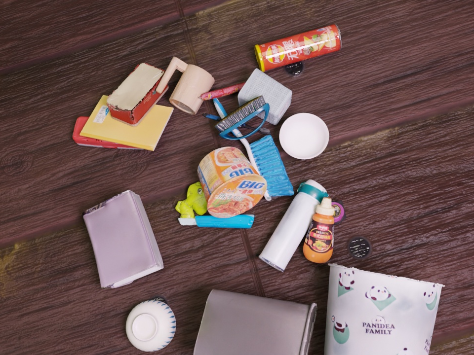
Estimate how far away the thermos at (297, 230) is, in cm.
106.8
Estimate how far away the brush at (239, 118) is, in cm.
109.3
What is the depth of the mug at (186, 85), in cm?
117.4
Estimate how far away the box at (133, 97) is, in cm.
117.1
